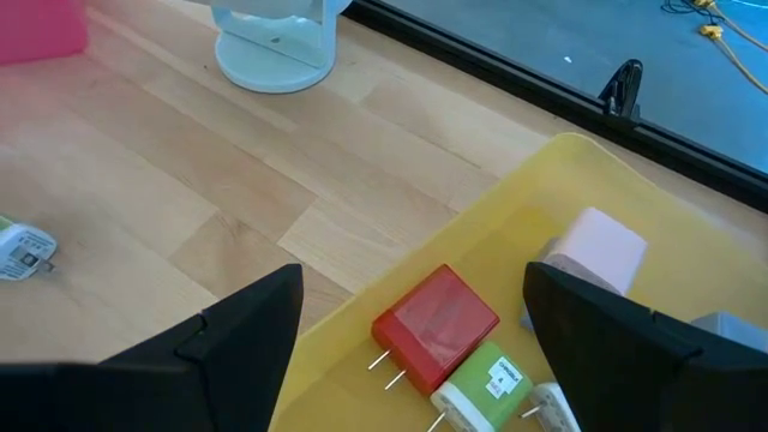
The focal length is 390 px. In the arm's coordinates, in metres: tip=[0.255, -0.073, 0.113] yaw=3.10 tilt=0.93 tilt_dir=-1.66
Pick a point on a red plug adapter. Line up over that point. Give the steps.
Red plug adapter: pixel (430, 330)
Spot straight below the gripper: (386, 372)
Gap right in the image: about 0.020 m
Gap up in the image: about 0.016 m
Image right, in the arm's axes = (cos(yaw), sin(yaw)) = (cos(3.10), sin(3.10)) = (-0.999, 0.042)
Image up, in the arm's axes = (-sin(yaw), cos(yaw)) = (-0.042, -0.999)
Move = gap right * image right + gap up * image up = 0.020 * (-0.999, 0.042) + 0.016 * (-0.042, -0.999) = (-0.021, -0.015) m
Target = tip + move = (0.255, -0.073) + (-0.021, -0.015) = (0.234, -0.088) m
Length of the move = sqrt((-0.021)^2 + (-0.015)^2) = 0.026 m
Lined up already (within 0.02 m)? 0.026 >= 0.02, so no
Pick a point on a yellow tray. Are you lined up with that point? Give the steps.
Yellow tray: pixel (700, 276)
Spot straight below the gripper: (386, 372)
Gap right in the image: about 0.224 m
Gap up in the image: about 0.068 m
Image right, in the arm's axes = (cos(yaw), sin(yaw)) = (cos(3.10), sin(3.10)) = (-0.999, 0.042)
Image up, in the arm's axes = (-sin(yaw), cos(yaw)) = (-0.042, -0.999)
Move = gap right * image right + gap up * image up = 0.224 * (-0.999, 0.042) + 0.068 * (-0.042, -0.999) = (-0.227, -0.059) m
Target = tip + move = (0.255, -0.073) + (-0.227, -0.059) = (0.028, -0.132) m
Length of the move = sqrt((-0.227)^2 + (-0.059)^2) = 0.235 m
Lined up (within 0.02 m)? 0.235 >= 0.02, so no
